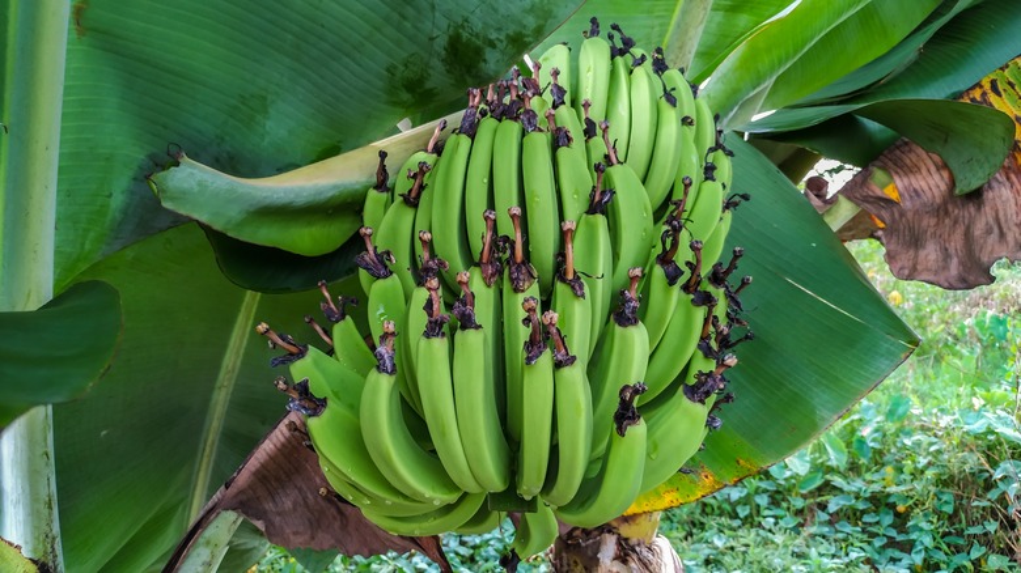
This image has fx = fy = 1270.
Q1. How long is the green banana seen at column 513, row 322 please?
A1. Roughly 0.183m.

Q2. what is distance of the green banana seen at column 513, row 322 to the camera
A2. Somewhere near 0.993m.

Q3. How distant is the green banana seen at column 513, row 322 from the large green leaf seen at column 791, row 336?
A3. About 0.511m, straight-line.

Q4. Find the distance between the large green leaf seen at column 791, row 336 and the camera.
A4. Roughly 1.400m.

